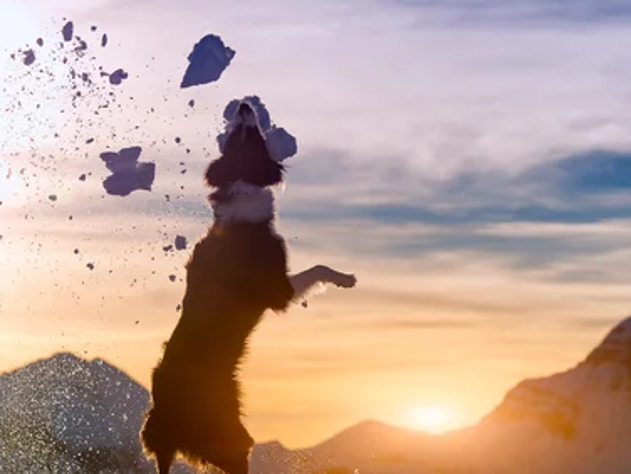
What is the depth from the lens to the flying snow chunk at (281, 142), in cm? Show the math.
Opposite edges: (280, 127), (280, 162)
Real size parallel to the image plane ≈ 19.1 cm
Size in pixels = 162 − 127 = 35 px
Focal length ≈ 1440 px
Distance from the camera = focal length × real size / size in pixels = 1440 × 19.1 / 35 = 785.8 cm
